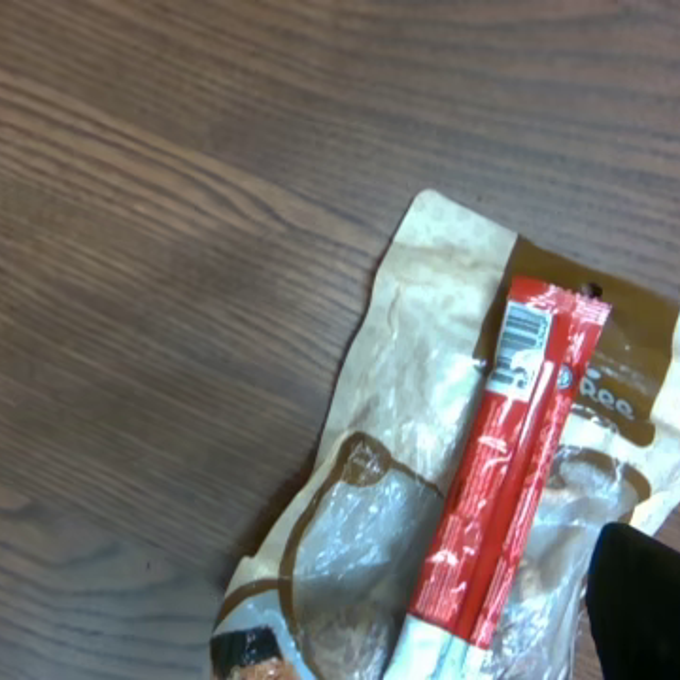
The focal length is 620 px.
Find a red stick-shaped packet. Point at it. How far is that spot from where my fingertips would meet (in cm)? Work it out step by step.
Where the fingertips would meet: pixel (251, 558), depth ≈ 9.5 cm
Red stick-shaped packet: pixel (554, 320), depth ≈ 21.2 cm
Forward = object depth - fingertip depth = 21.2 - 9.5 = 11.7 cm
Right of the fingertips ≈ 10.4 cm
Down from the fingertips ≈ -4.1 cm
Straight-line distance = √(forward² + right² + down²) = √(11.7² + 10.4² + (-4.1)²) = 16.2 cm
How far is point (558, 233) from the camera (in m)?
0.25
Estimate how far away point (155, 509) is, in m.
0.26
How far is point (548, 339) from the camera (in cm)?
21.1
